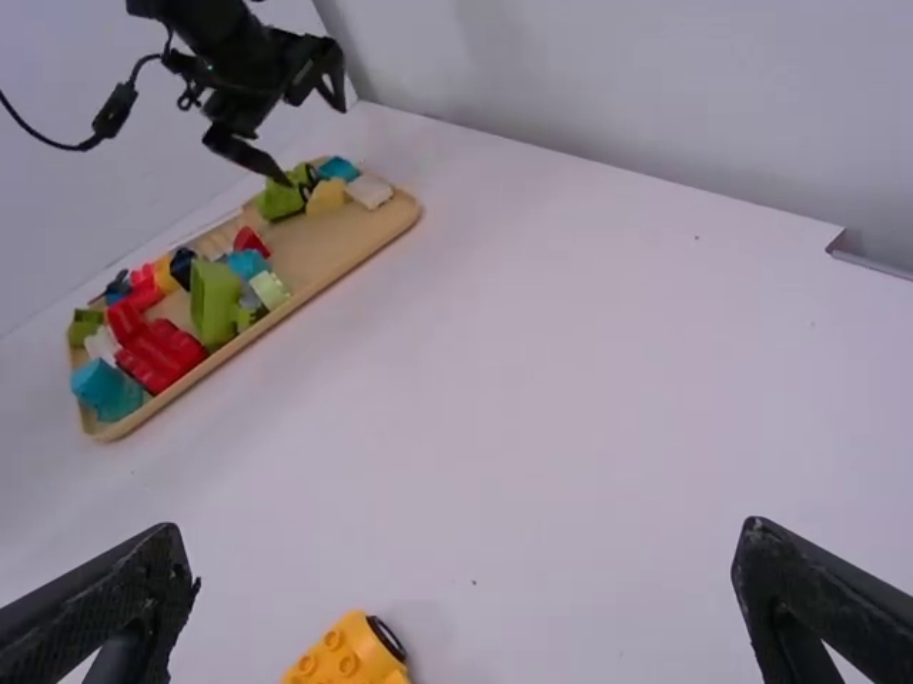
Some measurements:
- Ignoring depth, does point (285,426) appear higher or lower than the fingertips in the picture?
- Higher.
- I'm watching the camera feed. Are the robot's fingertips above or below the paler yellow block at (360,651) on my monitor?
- Above.
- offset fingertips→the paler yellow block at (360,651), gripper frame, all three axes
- 4.8 cm to the left, 17.1 cm down and 10.3 cm forward.
